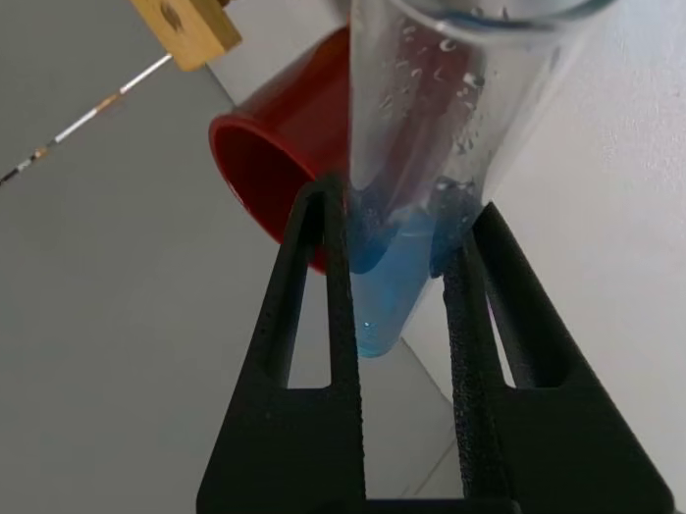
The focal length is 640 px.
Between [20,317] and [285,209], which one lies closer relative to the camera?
[285,209]

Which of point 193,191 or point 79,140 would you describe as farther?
point 193,191

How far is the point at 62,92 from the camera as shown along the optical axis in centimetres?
36.8

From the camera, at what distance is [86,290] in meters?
0.39

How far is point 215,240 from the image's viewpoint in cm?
43.5

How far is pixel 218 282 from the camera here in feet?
1.44

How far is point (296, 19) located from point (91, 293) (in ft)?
0.69

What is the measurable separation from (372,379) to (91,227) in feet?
0.84

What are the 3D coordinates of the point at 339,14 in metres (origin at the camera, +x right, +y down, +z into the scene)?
(-0.002, -0.111, 0.283)

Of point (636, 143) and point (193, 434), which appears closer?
point (636, 143)

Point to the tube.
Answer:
[395, 300]

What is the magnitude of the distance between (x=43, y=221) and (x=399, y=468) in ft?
1.17

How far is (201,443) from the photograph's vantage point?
1.470ft

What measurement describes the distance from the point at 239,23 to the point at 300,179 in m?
0.12

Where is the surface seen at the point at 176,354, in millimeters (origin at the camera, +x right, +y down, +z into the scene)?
(-112, 65, 430)

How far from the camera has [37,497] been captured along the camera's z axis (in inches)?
15.40

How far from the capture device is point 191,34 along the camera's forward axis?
7.78 inches

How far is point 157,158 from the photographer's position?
1.328 feet
